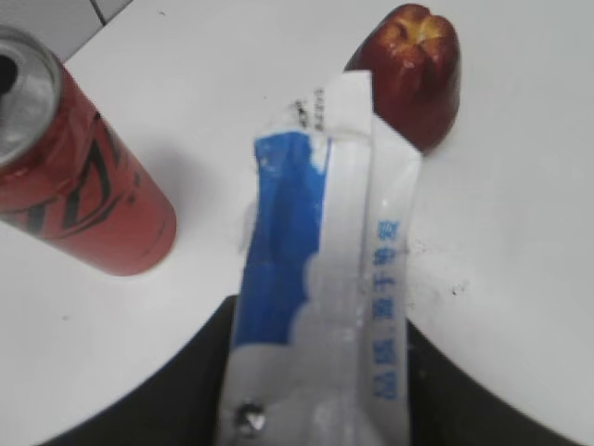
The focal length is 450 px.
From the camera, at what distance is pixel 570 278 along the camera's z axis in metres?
0.260

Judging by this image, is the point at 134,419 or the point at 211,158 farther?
the point at 211,158

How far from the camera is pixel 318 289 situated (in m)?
0.083

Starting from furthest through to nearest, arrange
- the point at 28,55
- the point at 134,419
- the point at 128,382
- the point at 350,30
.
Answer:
the point at 350,30 > the point at 128,382 > the point at 28,55 > the point at 134,419

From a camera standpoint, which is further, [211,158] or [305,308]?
[211,158]

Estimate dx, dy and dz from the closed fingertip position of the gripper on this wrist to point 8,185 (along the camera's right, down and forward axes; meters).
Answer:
(-0.098, -0.041, 0.031)

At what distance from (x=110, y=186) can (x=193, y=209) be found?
8.3 centimetres

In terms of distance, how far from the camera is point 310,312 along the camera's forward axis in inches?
3.21

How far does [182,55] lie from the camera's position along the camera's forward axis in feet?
1.028

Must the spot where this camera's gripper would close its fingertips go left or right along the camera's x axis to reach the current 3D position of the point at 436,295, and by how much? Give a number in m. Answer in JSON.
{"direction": "right", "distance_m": 0.075}

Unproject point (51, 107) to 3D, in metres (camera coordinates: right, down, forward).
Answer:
(-0.082, -0.034, 0.152)

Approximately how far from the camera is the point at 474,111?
11.81 inches

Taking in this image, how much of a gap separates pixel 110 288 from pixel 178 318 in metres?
0.042

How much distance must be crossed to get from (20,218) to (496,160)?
0.257 m

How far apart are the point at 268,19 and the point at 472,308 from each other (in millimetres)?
238

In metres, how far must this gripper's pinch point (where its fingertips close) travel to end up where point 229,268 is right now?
0.149

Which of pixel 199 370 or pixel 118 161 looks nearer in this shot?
pixel 199 370

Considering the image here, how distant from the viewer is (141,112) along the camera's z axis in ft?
0.967

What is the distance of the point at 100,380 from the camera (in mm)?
240

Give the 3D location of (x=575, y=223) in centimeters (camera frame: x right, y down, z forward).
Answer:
(16.3, 0.8, 27.2)

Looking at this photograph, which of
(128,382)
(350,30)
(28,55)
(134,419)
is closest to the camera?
(134,419)

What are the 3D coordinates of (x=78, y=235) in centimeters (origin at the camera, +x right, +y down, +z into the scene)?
(-9.6, 1.1, 19.8)

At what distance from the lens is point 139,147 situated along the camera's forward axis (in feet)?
0.940

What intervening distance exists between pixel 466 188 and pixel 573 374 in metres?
0.116

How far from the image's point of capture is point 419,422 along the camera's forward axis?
0.073 m

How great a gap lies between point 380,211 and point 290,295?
0.084 ft

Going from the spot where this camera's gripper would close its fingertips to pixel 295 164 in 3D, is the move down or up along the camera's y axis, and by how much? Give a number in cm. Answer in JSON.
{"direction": "up", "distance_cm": 4.1}
